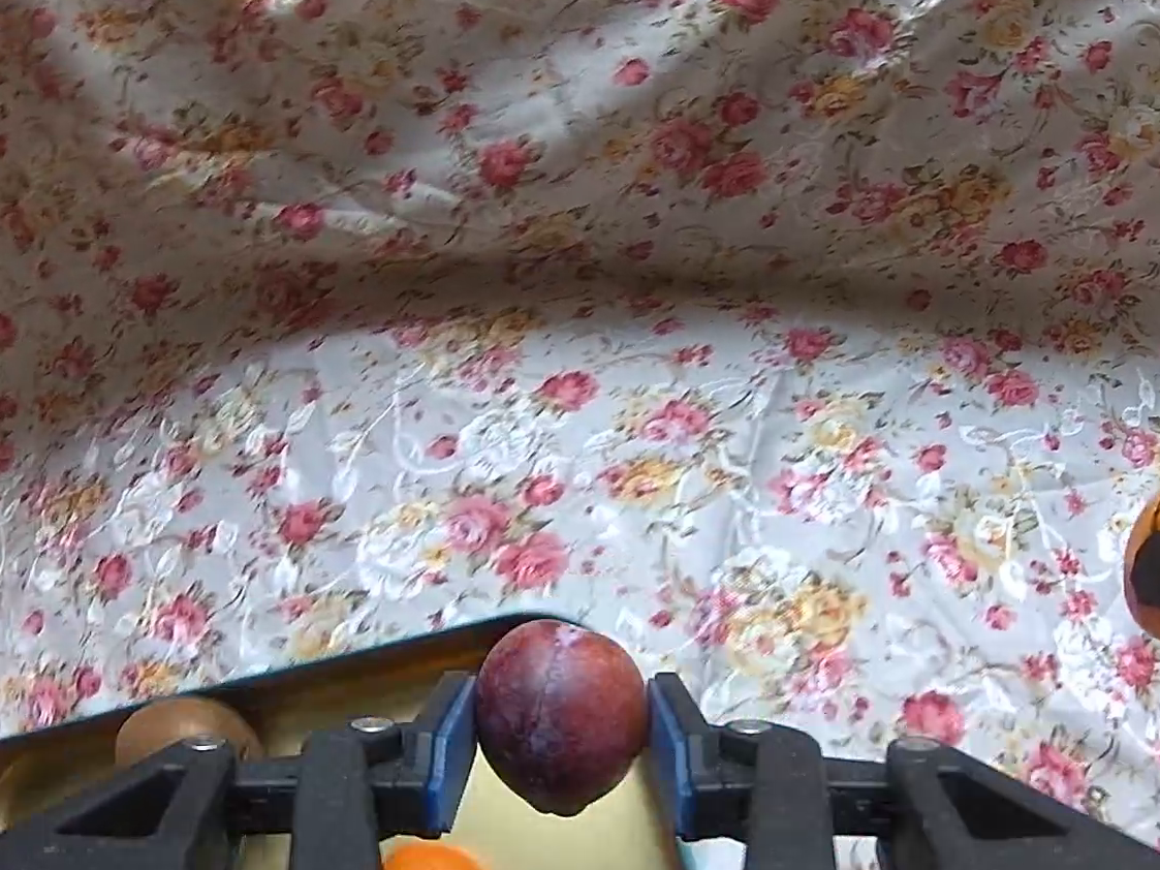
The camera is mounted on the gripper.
I need the width of the dark purple round plum at pixel (557,693). Tell me briefly.
Answer:
About 1.4 inches.
How far is the tray at pixel (614,851) from me, looking through this camera? Tell me briefly.
Answer:
I'd estimate 10.0 inches.
I need to know which is nearer the camera, the dark purple round plum at pixel (557,693) or the floral cloth at pixel (252,254). Tell me briefly.
Answer:
The nearer one is the dark purple round plum.
